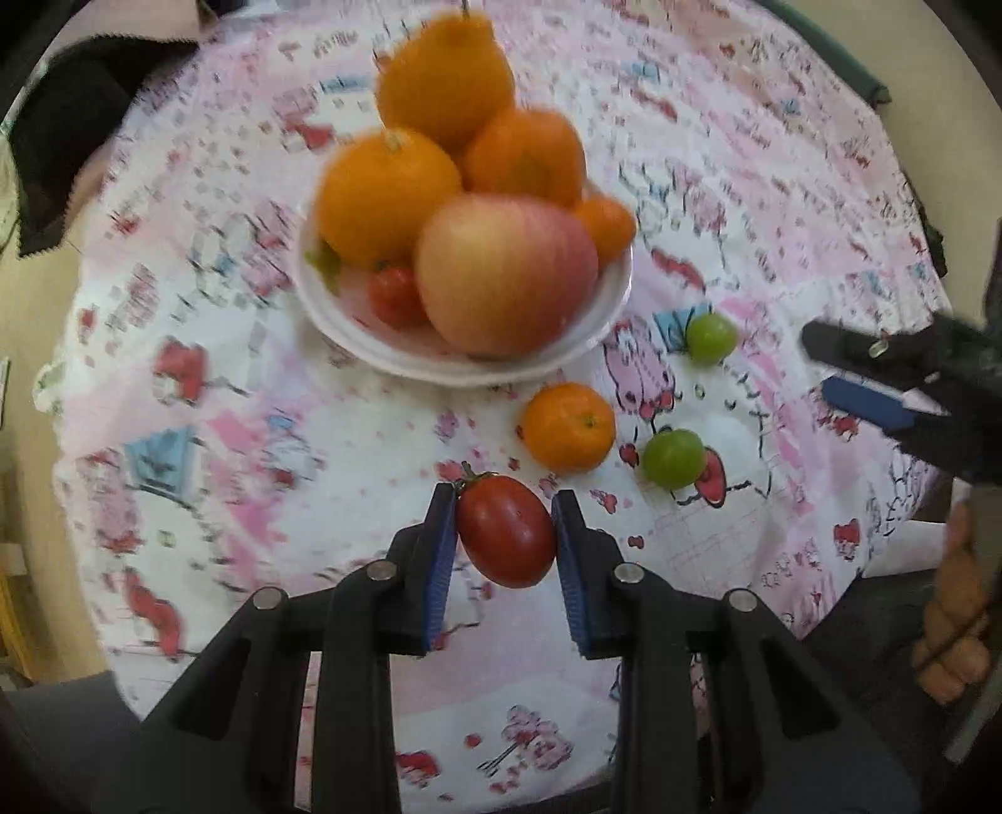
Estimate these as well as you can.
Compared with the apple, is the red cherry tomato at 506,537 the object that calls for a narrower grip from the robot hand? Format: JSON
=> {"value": "yes"}
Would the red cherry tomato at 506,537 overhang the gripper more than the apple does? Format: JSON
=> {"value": "no"}
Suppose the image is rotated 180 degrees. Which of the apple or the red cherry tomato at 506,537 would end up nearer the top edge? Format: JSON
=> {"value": "the red cherry tomato"}
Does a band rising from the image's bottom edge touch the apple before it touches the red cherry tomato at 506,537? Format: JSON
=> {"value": "no"}
